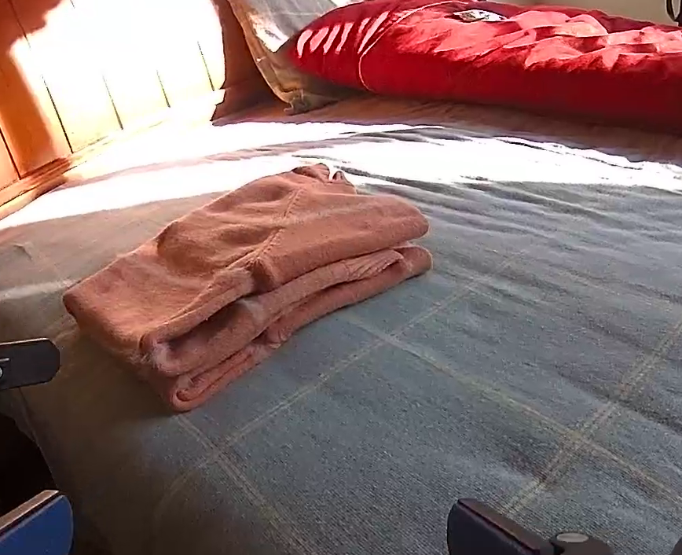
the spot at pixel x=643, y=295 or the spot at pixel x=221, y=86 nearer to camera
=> spot at pixel x=643, y=295
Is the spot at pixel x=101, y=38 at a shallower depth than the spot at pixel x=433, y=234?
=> No.
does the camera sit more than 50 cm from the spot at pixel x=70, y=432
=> No.
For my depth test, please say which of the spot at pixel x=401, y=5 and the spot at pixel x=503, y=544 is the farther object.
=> spot at pixel x=401, y=5
